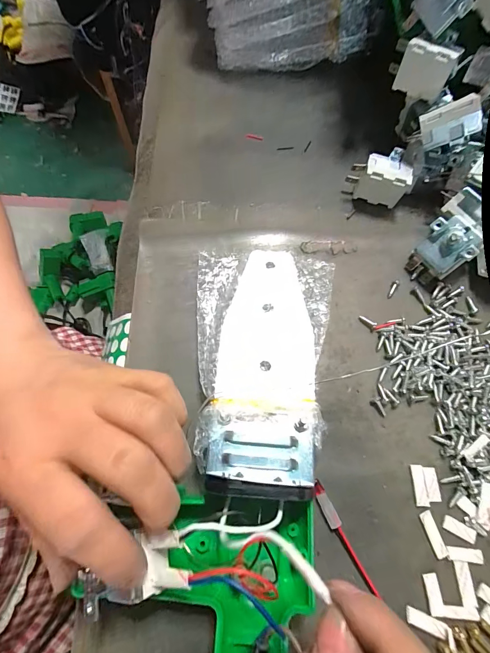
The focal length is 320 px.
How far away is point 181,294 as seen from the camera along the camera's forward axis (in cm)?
23.9

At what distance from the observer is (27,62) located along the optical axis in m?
1.324

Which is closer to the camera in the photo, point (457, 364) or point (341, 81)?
point (457, 364)

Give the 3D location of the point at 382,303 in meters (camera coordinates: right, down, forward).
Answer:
(0.103, -0.017, 0.241)

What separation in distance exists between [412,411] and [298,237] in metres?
0.149

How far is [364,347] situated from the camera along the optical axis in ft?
0.748

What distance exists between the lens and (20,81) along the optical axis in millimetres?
1351

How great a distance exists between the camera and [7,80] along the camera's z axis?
135.3 centimetres

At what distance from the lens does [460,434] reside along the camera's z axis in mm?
201

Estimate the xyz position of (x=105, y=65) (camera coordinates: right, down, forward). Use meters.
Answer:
(-0.388, -0.729, 0.896)

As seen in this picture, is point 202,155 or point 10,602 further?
point 202,155

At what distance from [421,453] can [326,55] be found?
369 mm

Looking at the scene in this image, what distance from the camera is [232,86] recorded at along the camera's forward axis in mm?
323

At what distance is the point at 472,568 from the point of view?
0.591ft

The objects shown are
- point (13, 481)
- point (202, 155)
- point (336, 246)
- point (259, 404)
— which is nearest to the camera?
point (13, 481)

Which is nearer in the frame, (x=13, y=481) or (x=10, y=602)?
(x=13, y=481)

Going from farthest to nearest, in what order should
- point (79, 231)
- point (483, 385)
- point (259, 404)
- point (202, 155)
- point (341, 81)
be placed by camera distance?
1. point (79, 231)
2. point (341, 81)
3. point (202, 155)
4. point (483, 385)
5. point (259, 404)

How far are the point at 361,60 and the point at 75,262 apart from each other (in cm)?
94.7

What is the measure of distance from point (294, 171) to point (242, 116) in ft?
0.268

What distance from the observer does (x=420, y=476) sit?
0.195 meters

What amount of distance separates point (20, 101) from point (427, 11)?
5.597 ft

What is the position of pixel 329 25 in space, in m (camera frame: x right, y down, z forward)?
(0.079, -0.283, 0.301)
